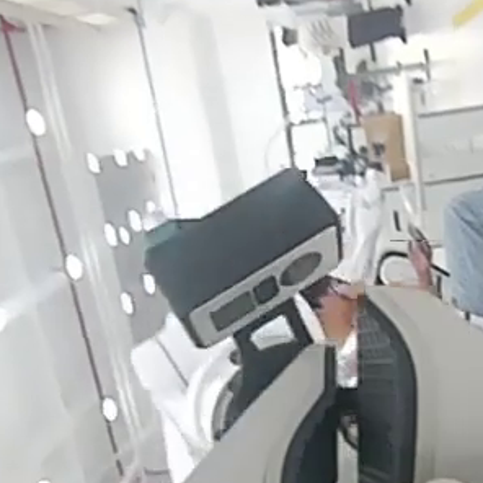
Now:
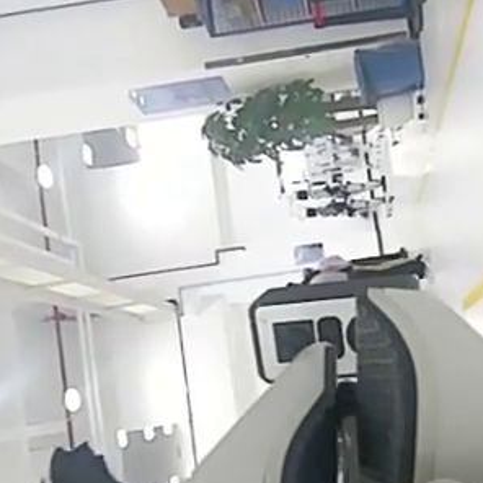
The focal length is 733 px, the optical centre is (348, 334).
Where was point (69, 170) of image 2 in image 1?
out of view
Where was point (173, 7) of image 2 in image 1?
out of view
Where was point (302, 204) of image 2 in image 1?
out of view
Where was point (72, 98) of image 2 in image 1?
out of view
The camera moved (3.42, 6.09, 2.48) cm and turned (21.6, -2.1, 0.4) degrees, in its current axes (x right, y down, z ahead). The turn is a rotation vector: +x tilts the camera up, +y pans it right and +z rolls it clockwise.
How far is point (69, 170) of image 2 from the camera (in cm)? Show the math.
Same point in image 1: out of view, so can't triangulate
Depth ≈ 703.7 cm
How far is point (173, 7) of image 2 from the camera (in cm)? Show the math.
Same point in image 1: out of view, so can't triangulate
Depth ≈ 504.5 cm
